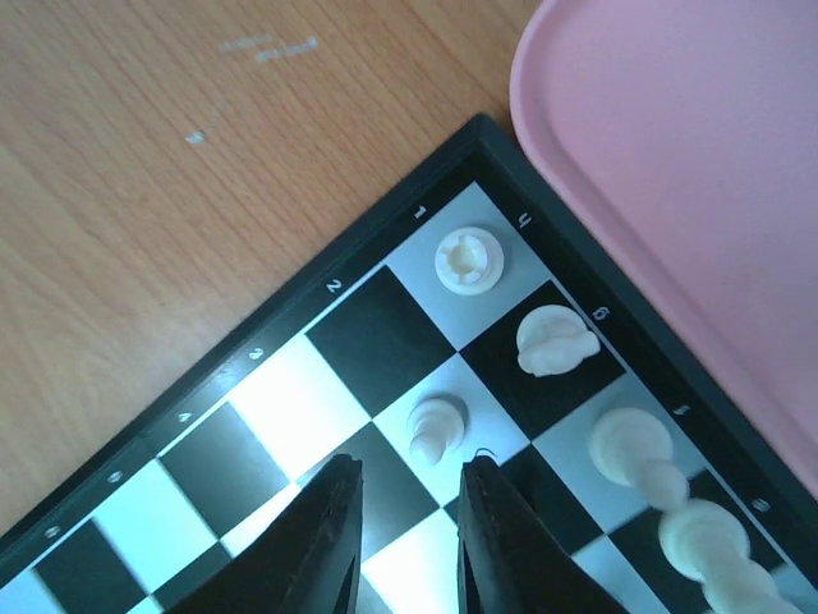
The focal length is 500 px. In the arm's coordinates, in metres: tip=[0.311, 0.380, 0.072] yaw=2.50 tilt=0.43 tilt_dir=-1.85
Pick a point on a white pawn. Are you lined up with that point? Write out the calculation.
White pawn: at (629, 441)
Where the gripper would land: (440, 425)
Offset right in the image ≈ 0.046 m
Offset up in the image ≈ 0.000 m
Image right, in the arm's axes = (cos(yaw), sin(yaw)) = (cos(2.50), sin(2.50)) = (-0.801, 0.598)
Image up, in the arm's axes = (-sin(yaw), cos(yaw)) = (-0.598, -0.801)
Move = offset right × image right + offset up × image up = 0.046 × (-0.801, 0.598) + 0.000 × (-0.598, -0.801) = (-0.037, 0.028) m
Goal = tip + move = (0.311, 0.380) + (-0.037, 0.028) = (0.274, 0.408) m
Distance to move = √((-0.037)² + 0.028²) = 0.046 m
Lined up (within 0.02 m)? 0.046 ≥ 0.02, so no
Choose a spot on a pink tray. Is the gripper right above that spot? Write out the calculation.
Pink tray: at (666, 115)
Where the gripper would land: (440, 425)
Offset right in the image ≈ 0.060 m
Offset up in the image ≈ 0.085 m
Image right, in the arm's axes = (cos(yaw), sin(yaw)) = (cos(2.50), sin(2.50)) = (-0.801, 0.598)
Image up, in the arm's axes = (-sin(yaw), cos(yaw)) = (-0.598, -0.801)
Move = offset right × image right + offset up × image up = 0.060 × (-0.801, 0.598) + 0.085 × (-0.598, -0.801) = (-0.099, -0.032) m
Goal = tip + move = (0.311, 0.380) + (-0.099, -0.032) = (0.212, 0.348) m
Distance to move = √((-0.099)² + (-0.032)²) = 0.104 m
Lined up (within 0.02 m)? 0.104 ≥ 0.02, so no
